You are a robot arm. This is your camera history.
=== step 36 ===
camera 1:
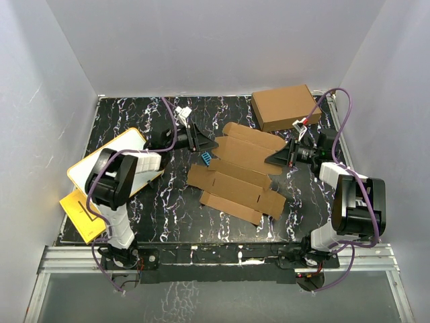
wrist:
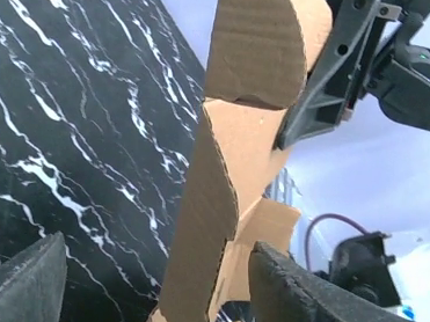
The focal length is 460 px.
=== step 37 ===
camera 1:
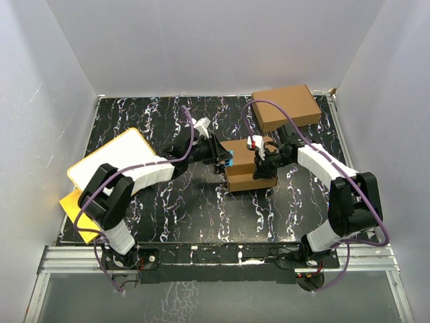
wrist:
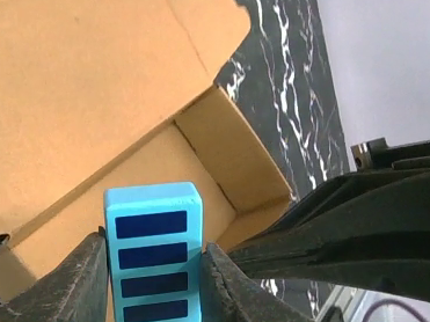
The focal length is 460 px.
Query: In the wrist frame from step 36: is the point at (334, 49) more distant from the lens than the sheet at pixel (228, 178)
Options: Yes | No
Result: Yes
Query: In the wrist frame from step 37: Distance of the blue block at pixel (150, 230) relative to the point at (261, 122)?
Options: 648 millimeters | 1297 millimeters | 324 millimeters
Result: 324 millimeters
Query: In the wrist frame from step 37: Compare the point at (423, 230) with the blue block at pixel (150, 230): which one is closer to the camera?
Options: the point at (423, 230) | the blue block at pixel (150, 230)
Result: the blue block at pixel (150, 230)
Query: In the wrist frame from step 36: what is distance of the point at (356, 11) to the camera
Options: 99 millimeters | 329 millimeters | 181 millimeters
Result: 329 millimeters
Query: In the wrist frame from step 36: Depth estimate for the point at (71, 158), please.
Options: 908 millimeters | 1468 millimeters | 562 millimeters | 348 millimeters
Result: 348 millimeters
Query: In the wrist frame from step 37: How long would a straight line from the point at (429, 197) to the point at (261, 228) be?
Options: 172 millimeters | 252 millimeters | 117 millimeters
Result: 172 millimeters
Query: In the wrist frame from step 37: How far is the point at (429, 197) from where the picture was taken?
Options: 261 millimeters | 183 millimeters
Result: 183 millimeters
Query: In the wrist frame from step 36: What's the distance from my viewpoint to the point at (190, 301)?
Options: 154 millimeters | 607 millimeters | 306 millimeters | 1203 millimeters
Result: 154 millimeters
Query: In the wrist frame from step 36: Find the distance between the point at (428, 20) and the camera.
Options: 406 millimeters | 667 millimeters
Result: 667 millimeters
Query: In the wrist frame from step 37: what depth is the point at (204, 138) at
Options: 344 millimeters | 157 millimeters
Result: 344 millimeters
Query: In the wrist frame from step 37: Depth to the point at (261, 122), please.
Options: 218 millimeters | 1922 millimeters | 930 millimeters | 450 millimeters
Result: 450 millimeters
